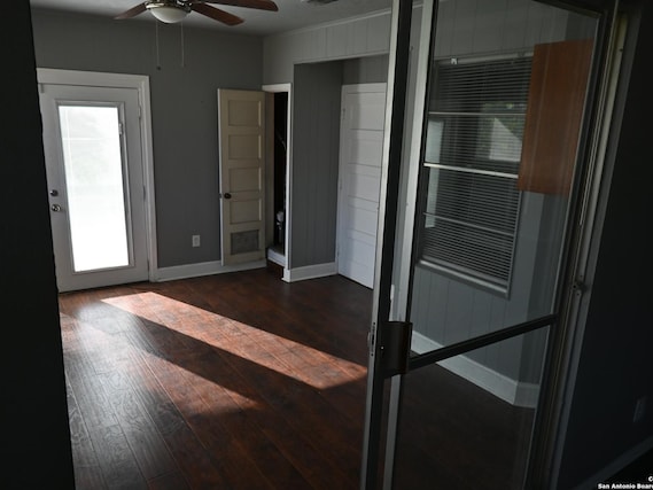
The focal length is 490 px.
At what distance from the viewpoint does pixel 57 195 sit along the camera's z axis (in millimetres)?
4566

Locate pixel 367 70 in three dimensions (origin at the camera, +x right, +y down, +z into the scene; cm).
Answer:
(41, -173, 482)

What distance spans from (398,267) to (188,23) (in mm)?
4198

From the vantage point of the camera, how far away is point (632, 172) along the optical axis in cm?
178

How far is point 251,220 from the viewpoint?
18.3 feet

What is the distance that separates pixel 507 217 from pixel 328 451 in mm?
1644

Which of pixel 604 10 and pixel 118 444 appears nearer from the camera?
pixel 604 10

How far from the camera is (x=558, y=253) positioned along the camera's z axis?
1759 millimetres

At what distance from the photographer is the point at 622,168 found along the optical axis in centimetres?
173

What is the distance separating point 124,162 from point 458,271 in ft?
13.7

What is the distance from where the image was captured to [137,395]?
119 inches

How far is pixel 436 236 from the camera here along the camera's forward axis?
146cm

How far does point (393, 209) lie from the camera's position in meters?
1.28

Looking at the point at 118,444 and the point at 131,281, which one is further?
the point at 131,281

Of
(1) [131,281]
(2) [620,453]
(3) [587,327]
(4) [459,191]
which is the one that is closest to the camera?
(4) [459,191]

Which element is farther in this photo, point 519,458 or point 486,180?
point 519,458

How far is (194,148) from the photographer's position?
5.16 m

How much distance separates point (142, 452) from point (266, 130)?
3836 mm

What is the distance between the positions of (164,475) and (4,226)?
1.88 m

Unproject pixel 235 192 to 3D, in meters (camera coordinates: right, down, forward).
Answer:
(-1.00, -0.58, 5.39)

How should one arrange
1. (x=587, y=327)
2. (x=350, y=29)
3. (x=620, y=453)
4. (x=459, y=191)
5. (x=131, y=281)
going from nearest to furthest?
(x=459, y=191), (x=587, y=327), (x=620, y=453), (x=350, y=29), (x=131, y=281)

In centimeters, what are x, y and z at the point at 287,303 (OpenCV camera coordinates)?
(-37, 56, 468)

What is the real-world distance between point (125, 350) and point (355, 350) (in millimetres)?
1714
